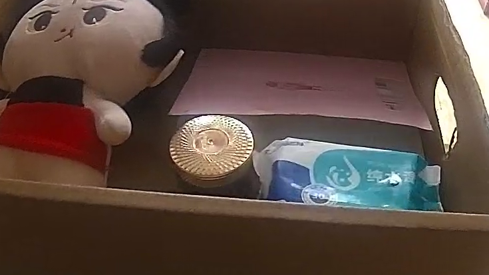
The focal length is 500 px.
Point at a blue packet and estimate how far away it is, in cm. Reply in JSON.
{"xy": [298, 172], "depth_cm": 30.9}
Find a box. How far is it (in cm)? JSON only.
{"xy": [209, 258], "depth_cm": 23.7}
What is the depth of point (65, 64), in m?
0.33
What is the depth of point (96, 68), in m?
0.33
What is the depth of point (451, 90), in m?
0.35
